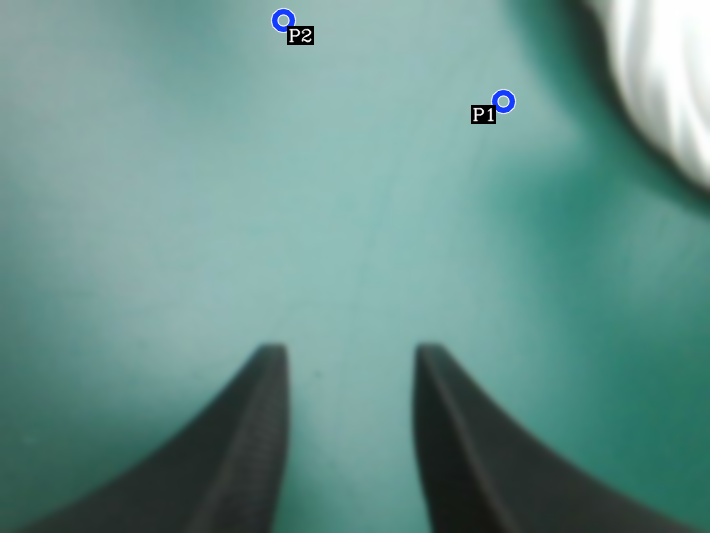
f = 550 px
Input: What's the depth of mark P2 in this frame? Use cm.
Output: Approx. 22.5 cm.
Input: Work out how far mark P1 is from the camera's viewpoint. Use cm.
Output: Approx. 25.2 cm.
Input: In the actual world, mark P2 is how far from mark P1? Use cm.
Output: Approx. 10.4 cm.
